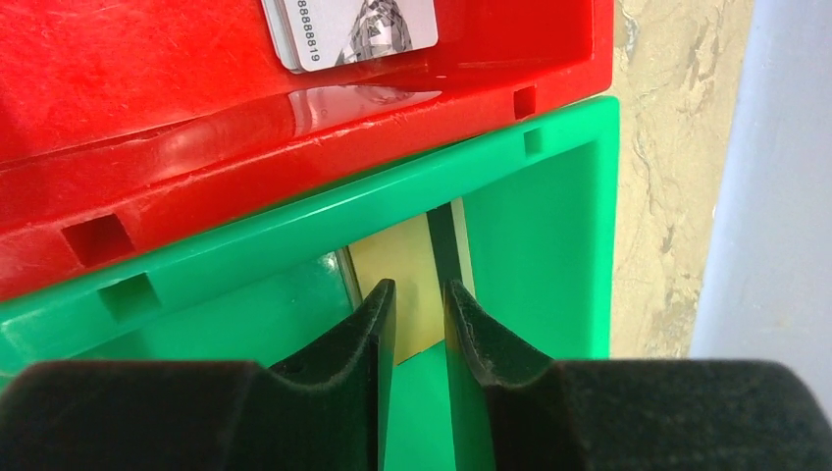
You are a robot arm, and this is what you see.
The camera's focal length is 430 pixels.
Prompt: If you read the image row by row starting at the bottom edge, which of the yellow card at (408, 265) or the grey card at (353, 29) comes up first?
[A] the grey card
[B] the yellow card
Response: [B] the yellow card

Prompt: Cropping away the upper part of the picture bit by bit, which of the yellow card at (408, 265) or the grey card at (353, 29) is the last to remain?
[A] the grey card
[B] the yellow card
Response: [B] the yellow card

